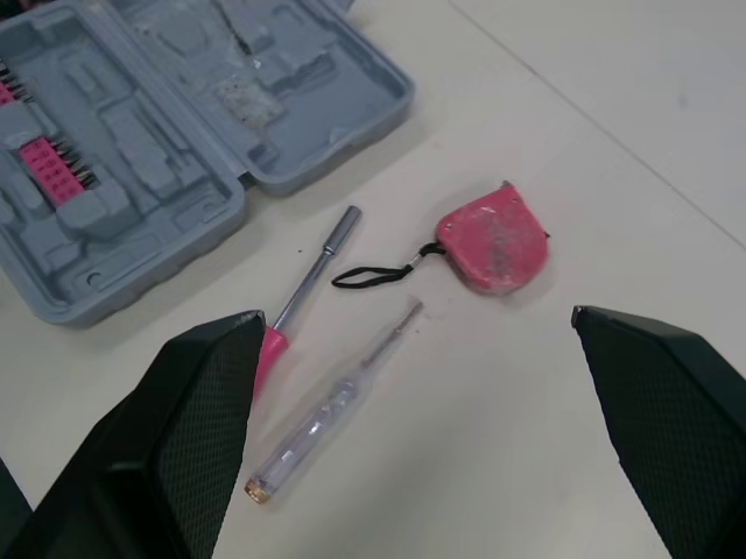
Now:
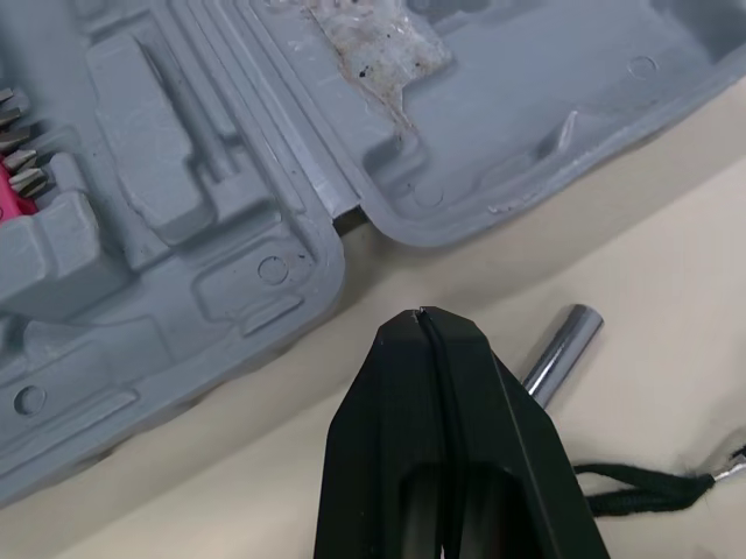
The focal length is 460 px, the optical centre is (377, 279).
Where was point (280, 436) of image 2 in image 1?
[67, 361]
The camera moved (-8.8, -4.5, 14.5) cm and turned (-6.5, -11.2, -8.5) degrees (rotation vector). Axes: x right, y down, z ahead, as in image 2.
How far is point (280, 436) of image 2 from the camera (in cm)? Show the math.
Same point in image 1: (67, 361)
Lens distortion: small
Without the rotation = (67, 361) rotated by (6.5, 11.2, 8.5) degrees = (182, 267)
Disparity in y = 267 - 436 = -169 px
Pixels from centre = 267 - 279 = -12 px
Depth = (focal length * move down - pixels from centre * move ahead) / disparity = (460 * (-4.5) - (-12) * 14.5) / (-169) = (-2070 - (-174)) / (-169) = -1896 / (-169) = 11.2 cm
